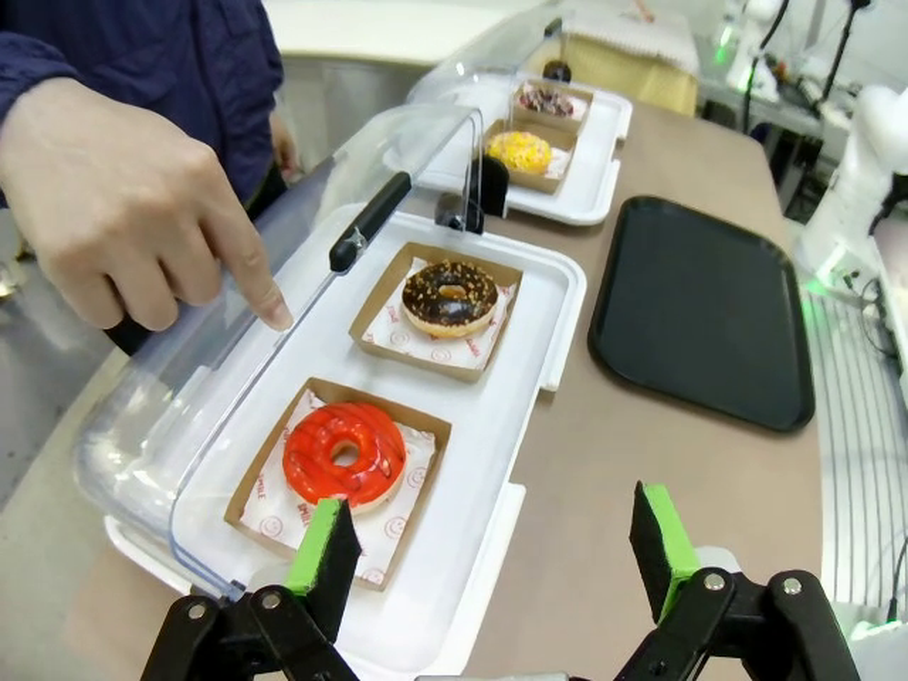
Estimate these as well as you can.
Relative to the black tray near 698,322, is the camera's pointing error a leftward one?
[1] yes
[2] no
[1] yes
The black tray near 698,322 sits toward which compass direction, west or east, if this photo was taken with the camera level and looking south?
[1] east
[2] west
[2] west
